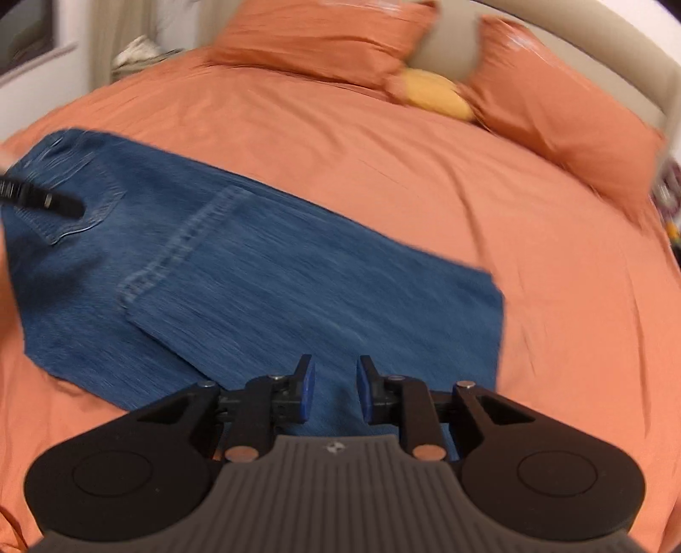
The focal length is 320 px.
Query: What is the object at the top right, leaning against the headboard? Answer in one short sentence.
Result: It is an orange pillow.
Query: please estimate depth for the spot at (188, 359)
Measure in cm. Leave out the unit.
Result: 20.5
Query: What's the depth of the jeans located at (264, 272) in this frame (cm)? Leave out the unit.
Result: 26.1
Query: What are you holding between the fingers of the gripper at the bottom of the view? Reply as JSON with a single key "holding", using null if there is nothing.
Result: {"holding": null}
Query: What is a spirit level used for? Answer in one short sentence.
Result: It is used to check whether a surface is perfectly horizontal or vertical.
Query: Which is the more distant of the spot at (144, 196) and the spot at (242, 82)?
Result: spot at (242, 82)
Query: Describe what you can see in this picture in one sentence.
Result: A folded piece of blue denim clothing lies on a bed with orange bedding and pillows, with an open black gripper in the foreground and part of another dark tool at the left edge.
